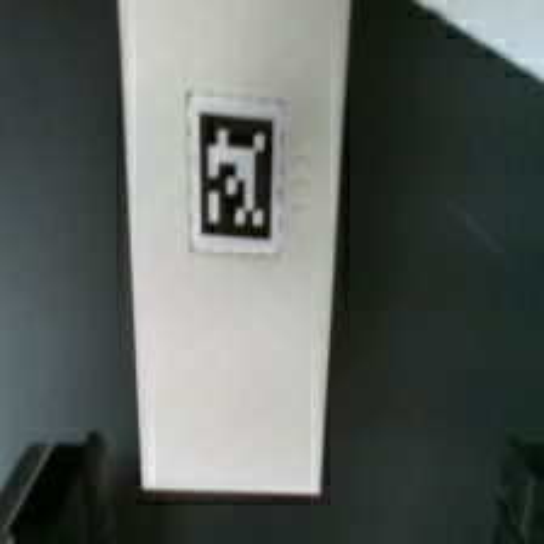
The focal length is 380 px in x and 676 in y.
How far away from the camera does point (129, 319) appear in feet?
0.49

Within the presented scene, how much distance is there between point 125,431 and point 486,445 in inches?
6.12

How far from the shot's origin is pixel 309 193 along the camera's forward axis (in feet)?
0.36

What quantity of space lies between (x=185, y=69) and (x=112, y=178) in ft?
0.17

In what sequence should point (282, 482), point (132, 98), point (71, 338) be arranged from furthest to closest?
1. point (71, 338)
2. point (282, 482)
3. point (132, 98)

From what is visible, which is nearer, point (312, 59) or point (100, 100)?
point (312, 59)

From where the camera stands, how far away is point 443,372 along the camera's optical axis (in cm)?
16.1

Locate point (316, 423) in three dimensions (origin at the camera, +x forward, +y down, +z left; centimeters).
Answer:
(12.4, 2.9, -1.3)

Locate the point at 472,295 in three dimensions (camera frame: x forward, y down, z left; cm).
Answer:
(15.5, 0.6, -7.9)

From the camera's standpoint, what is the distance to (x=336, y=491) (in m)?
0.17

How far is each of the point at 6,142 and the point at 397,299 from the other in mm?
148

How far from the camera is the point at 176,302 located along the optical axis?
4.50 inches

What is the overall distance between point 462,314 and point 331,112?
85 mm

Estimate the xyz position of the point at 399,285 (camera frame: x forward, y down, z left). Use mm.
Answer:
(152, 4, -49)

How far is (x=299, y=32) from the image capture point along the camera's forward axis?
10.3 cm

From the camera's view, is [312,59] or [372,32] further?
[372,32]

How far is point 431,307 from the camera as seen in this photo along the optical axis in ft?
0.51

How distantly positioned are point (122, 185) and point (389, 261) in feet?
0.33

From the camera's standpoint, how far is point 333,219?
11.3 centimetres

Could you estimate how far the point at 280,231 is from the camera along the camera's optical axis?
113 millimetres

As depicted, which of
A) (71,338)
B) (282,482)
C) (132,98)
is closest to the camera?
(132,98)

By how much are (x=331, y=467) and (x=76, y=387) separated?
107 millimetres
